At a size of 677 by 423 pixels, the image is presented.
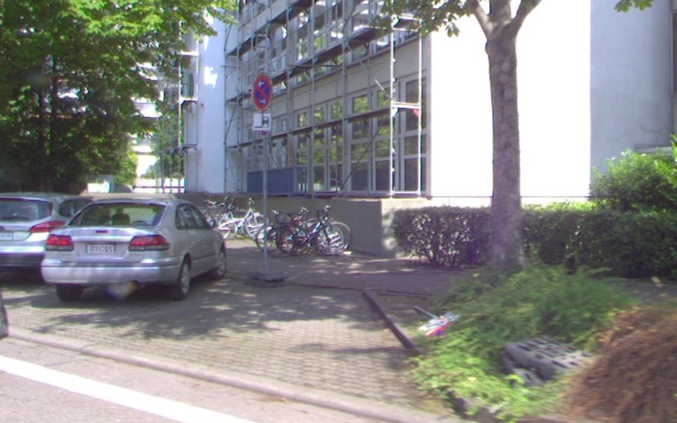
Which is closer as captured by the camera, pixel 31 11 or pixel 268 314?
pixel 268 314

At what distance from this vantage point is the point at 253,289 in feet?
38.8

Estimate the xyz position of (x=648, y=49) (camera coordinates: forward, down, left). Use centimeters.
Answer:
(1873, -441, -874)

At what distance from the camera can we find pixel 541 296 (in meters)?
5.78

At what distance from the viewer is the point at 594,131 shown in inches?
713

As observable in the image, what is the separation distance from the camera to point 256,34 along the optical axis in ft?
92.9

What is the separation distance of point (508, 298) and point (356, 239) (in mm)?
11869

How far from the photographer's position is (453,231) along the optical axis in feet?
44.2

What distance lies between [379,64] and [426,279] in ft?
28.8

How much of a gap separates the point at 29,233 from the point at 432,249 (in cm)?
671

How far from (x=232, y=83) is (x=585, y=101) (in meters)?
19.3

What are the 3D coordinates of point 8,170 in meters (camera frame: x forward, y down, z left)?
(24.28, -1.26, 9.99)

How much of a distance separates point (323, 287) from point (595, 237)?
4619mm

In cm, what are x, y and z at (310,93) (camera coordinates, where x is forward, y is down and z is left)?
(2470, -387, 89)

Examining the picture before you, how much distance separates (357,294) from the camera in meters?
11.1

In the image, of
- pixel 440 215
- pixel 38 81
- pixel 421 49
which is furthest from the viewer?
pixel 38 81

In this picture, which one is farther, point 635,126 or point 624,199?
point 635,126

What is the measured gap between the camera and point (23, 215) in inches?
489

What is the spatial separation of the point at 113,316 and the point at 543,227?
679cm

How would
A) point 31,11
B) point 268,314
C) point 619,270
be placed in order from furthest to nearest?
point 31,11 > point 619,270 > point 268,314

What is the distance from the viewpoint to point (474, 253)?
13.0 meters

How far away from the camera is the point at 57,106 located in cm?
2415
